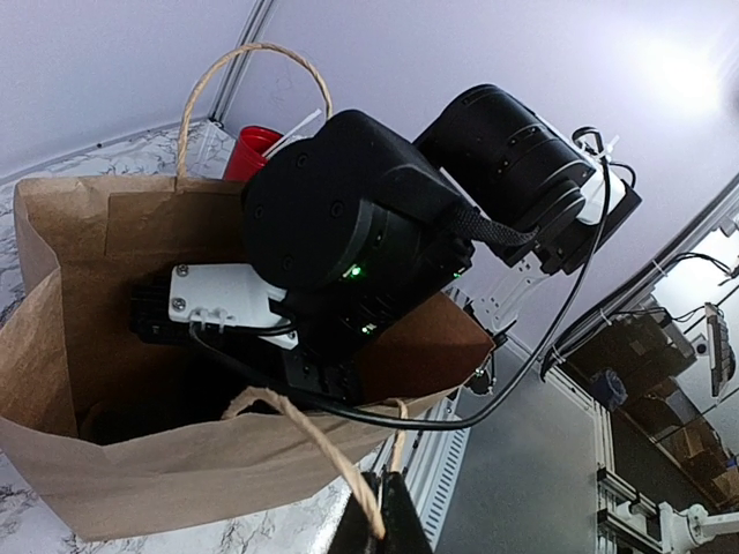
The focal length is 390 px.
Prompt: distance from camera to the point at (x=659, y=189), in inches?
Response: ~24.3 inches

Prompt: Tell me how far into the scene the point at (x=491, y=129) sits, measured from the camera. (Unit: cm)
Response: ~17.4 centimeters

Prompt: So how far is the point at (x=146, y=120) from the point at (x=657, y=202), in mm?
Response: ~1064 millimeters

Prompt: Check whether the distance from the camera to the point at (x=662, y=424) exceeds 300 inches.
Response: no

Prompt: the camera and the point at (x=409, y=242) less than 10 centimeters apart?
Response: no

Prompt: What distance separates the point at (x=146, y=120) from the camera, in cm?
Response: ~67.5 centimeters

